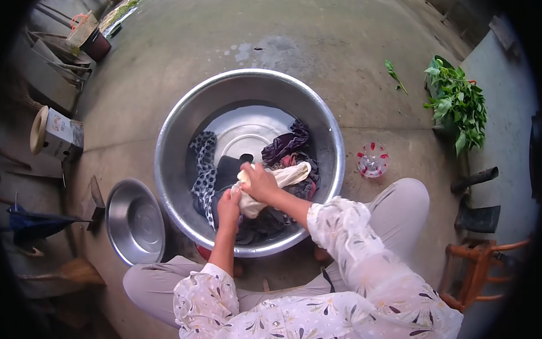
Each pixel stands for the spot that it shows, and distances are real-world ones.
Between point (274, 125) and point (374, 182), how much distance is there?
0.528 meters

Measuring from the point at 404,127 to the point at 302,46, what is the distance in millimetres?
756

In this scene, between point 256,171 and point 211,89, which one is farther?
point 211,89

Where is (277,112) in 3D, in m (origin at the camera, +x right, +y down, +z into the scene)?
(0.029, -0.247, 0.772)

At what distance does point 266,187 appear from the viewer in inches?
19.16

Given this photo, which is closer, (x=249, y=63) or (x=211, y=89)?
(x=211, y=89)

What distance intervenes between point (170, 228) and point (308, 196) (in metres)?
0.609

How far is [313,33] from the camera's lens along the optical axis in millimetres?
935

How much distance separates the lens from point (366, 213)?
0.313 meters

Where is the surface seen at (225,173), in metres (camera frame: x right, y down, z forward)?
(-0.178, 0.018, 0.701)

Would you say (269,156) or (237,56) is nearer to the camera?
(269,156)

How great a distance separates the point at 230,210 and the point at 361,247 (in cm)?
29.8

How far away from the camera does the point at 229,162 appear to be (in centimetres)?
72.5

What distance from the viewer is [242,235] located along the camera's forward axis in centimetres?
54.9

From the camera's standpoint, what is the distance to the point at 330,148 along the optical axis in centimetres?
61.4

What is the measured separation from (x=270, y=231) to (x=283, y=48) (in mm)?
972

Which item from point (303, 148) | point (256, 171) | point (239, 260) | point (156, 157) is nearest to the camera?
point (256, 171)

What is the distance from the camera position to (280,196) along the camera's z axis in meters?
0.459

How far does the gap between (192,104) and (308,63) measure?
2.139 ft

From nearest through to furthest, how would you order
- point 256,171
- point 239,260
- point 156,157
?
point 256,171, point 156,157, point 239,260

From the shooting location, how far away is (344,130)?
31.15 inches

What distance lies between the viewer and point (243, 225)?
57.2cm

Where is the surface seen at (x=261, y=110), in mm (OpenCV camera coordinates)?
(-43, -258, 771)
